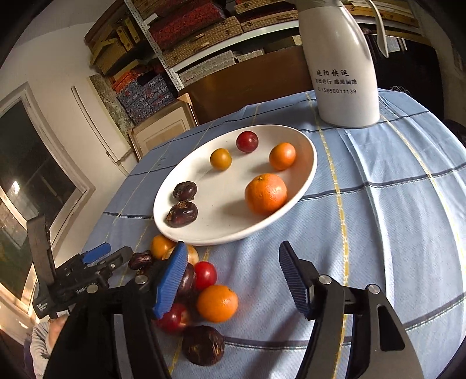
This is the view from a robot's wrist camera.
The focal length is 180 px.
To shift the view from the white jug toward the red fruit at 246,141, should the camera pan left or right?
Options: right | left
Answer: left
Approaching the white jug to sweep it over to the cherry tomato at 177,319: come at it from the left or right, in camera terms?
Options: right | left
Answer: right
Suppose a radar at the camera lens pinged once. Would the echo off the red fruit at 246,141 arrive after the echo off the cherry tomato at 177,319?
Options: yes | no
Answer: yes
